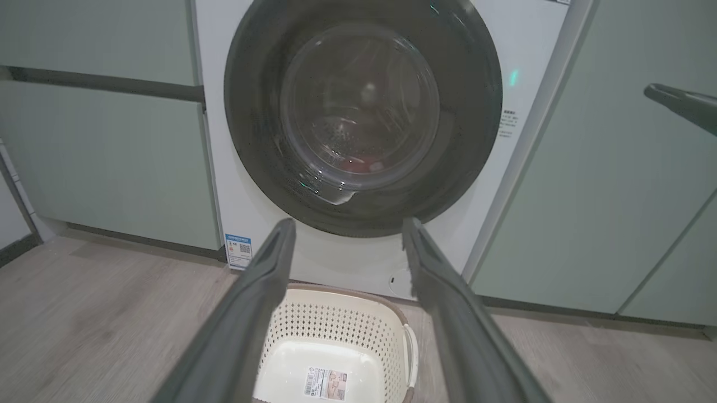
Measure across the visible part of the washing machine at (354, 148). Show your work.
Physical size ≈ 60.4 cm
Edge pixels: (209, 148), (513, 148)
Apparent size = 513 − 209 = 304 px
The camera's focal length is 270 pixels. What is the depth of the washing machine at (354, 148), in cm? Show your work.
Distance from the camera = focal length × physical size / apparent size = 270 × 60.4 / 304 = 53.6 cm
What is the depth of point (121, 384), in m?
0.496
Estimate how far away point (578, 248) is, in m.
0.600
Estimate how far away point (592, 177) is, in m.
0.518
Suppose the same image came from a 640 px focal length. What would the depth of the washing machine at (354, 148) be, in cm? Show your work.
Distance from the camera = focal length × physical size / apparent size = 640 × 60.4 / 304 = 127.2 cm
